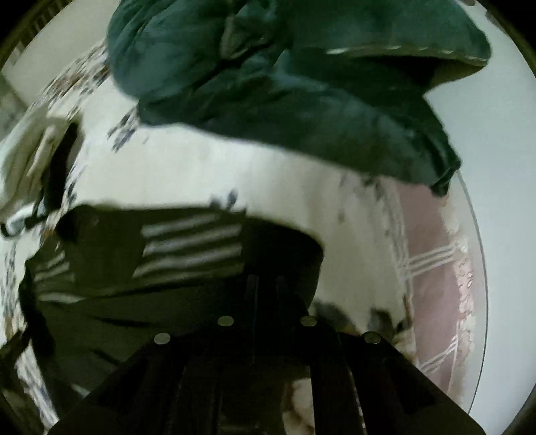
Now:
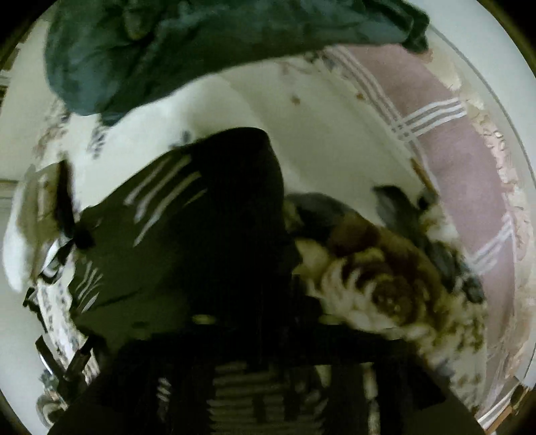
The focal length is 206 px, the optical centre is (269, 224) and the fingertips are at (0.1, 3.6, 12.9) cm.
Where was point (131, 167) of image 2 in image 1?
[155, 191]
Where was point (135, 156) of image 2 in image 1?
[164, 182]
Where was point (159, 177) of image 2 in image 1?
[196, 230]
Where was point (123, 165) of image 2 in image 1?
[144, 180]
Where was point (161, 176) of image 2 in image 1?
[198, 229]
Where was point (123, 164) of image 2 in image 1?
[144, 179]
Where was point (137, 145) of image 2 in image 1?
[170, 170]
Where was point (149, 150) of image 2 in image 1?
[184, 186]
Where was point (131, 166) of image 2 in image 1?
[156, 189]
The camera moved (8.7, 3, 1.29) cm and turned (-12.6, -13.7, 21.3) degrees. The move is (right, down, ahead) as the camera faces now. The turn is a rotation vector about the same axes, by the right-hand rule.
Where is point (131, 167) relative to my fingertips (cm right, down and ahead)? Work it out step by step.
In image 1: (155, 191)
Lens distortion: too large to triangulate
Depth ≈ 22.3 cm
Right of the camera ≈ -18.5 cm
Down from the camera ≈ -7.7 cm
From the fingertips = (right, down, depth) - fingertips = (-18.5, -7.7, 22.3) - (0.1, 3.6, 12.9) = (-18.6, -11.3, 9.4) cm
If I closed now, would that point be between the fingertips? no
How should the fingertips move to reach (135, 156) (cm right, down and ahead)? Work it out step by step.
In image 1: (164, 182)
Lens distortion: too large to triangulate
Depth ≈ 22.2 cm
Right of the camera ≈ -17.9 cm
Down from the camera ≈ -9.1 cm
From the fingertips = (right, down, depth) - fingertips = (-17.9, -9.1, 22.2) - (0.1, 3.6, 12.9) = (-18.0, -12.7, 9.3) cm
If I closed now, would that point be between the fingertips? no
